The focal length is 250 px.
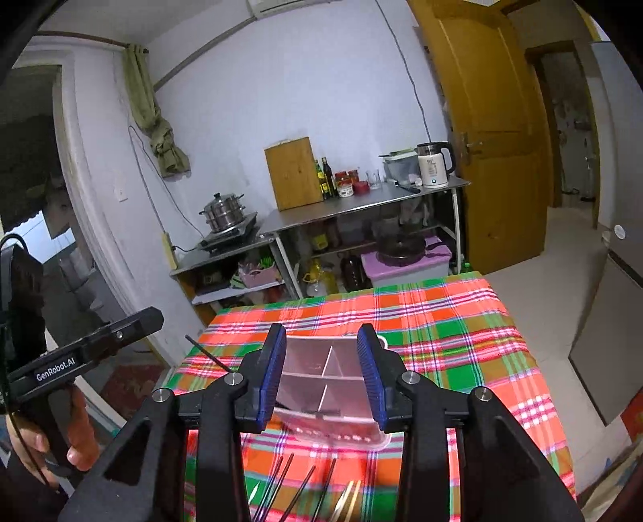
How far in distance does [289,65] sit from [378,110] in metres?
0.68

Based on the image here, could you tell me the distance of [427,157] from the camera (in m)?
1.08

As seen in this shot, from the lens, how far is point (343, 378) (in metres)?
0.26

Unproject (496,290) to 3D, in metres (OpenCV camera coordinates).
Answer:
(1.172, 0.142, 1.330)

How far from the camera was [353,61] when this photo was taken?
1.19 m

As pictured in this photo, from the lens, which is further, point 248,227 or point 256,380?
point 248,227

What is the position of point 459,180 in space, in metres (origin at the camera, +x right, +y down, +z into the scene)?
(0.775, -0.490, 1.145)

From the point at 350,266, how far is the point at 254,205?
2.654 ft

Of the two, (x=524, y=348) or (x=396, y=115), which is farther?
(x=396, y=115)

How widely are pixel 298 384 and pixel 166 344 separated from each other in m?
1.39

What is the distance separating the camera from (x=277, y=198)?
64.19 inches

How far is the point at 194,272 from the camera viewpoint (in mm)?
1542

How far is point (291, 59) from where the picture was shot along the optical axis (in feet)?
3.94

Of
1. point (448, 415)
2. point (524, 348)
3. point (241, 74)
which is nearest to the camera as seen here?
point (448, 415)

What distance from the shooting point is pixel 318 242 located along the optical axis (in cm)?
164.7

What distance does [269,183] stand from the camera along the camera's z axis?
5.301 feet

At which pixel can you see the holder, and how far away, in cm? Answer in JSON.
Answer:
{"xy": [325, 374], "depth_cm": 28.0}

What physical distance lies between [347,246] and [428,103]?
118.7cm

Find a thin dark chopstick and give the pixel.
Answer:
[207,353]
